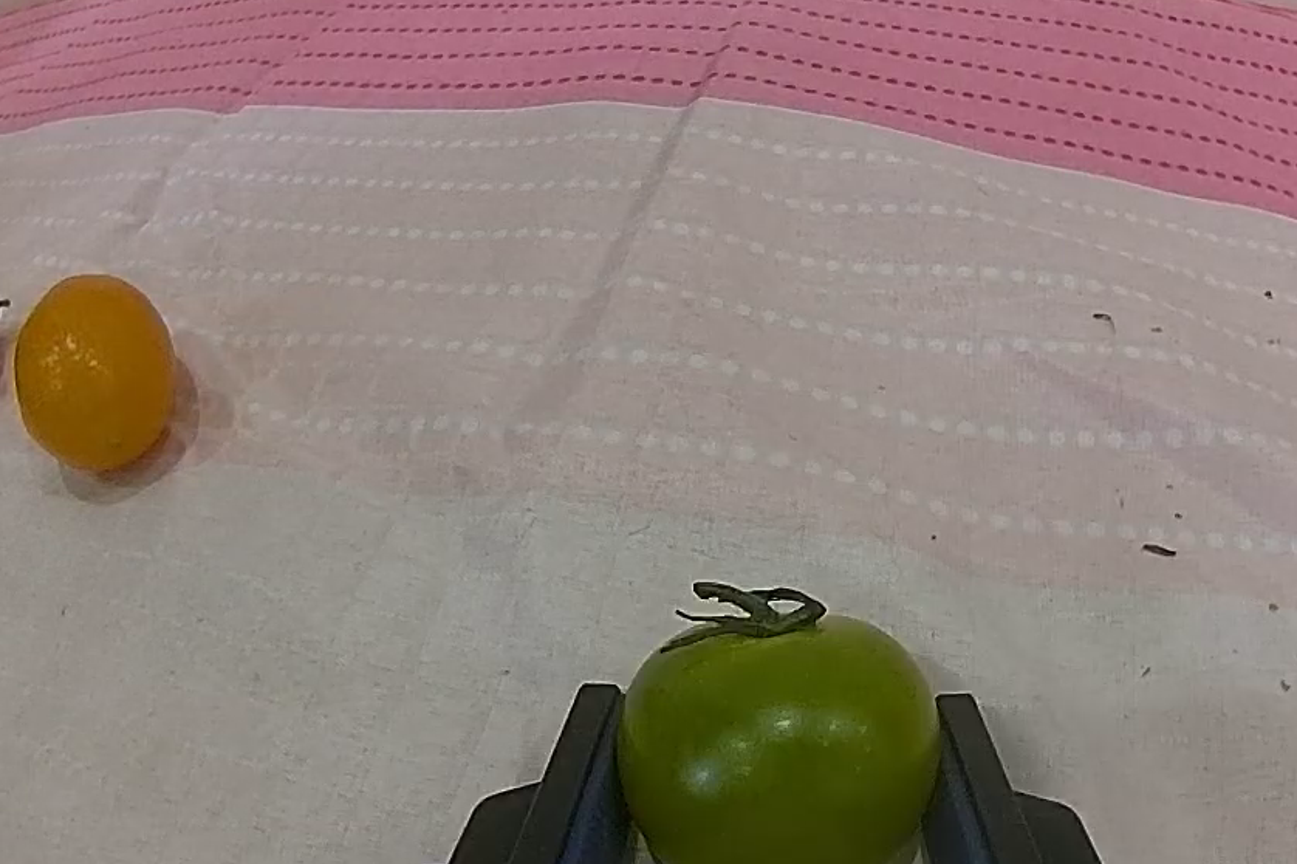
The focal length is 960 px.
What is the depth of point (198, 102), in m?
0.253
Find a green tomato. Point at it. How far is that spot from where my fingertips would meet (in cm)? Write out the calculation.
Where the fingertips would meet: at (777, 733), depth ≈ 12.9 cm
Green tomato: at (780, 737), depth ≈ 9.7 cm
Forward = object depth - fingertip depth = 9.7 - 12.9 = -3.2 cm
Right of the fingertips ≈ 0.0 cm
Down from the fingertips ≈ -0.9 cm
Straight-line distance = √(forward² + right² + down²) = √((-3.2)² + 0.0² + (-0.9)²) = 3.3 cm
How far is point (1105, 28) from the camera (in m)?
0.281
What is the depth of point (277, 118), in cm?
24.2
